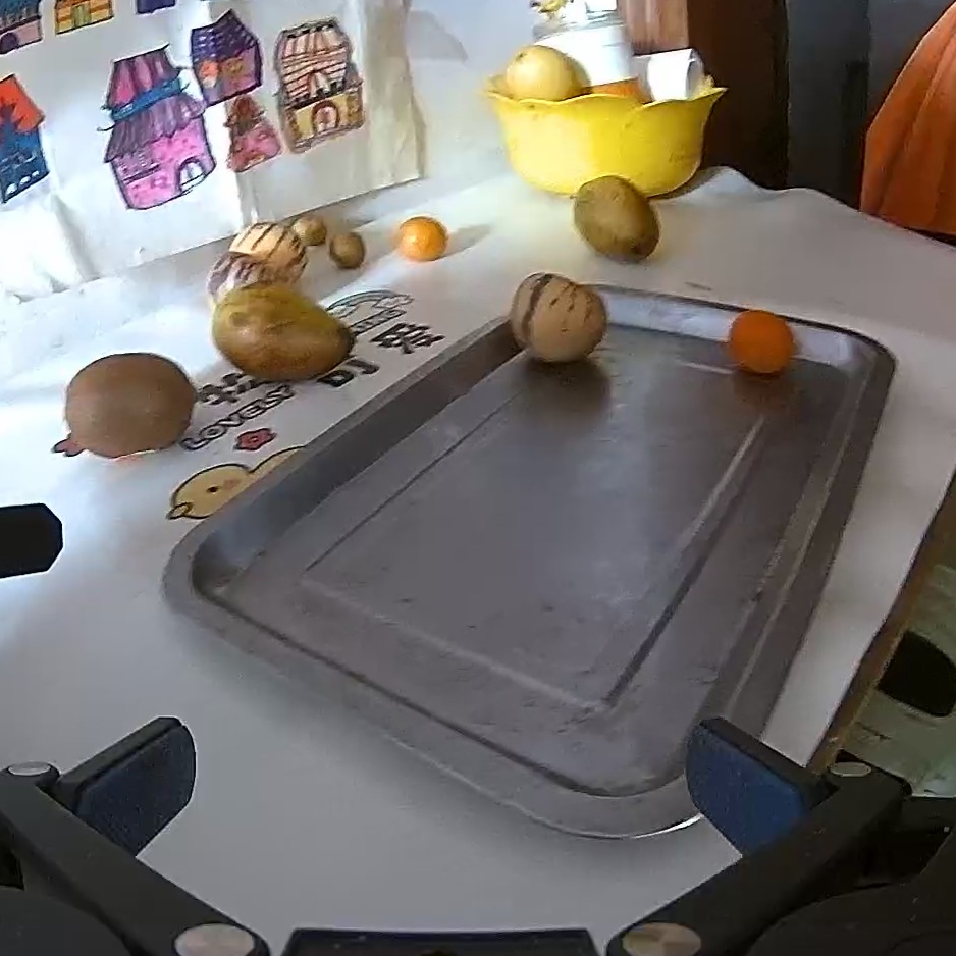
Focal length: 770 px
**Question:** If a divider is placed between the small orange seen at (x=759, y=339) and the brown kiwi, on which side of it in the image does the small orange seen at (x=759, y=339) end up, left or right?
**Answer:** Right.

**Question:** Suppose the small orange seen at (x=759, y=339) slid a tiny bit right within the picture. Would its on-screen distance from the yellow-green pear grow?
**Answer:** Yes.

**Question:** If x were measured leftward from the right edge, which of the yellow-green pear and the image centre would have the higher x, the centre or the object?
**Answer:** The object.

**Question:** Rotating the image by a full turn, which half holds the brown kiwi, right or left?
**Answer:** Left.

